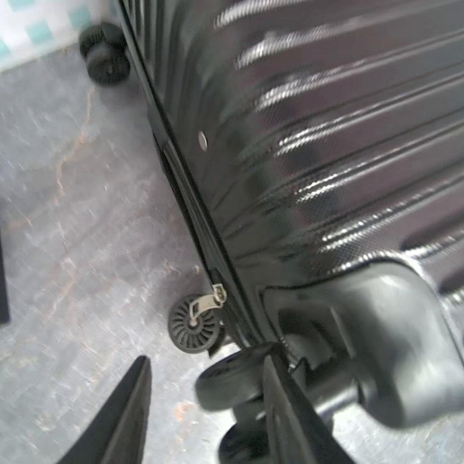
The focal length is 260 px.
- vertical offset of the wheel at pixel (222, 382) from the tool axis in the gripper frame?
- 0.9 in down
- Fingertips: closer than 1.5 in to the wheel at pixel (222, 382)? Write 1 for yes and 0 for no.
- 1
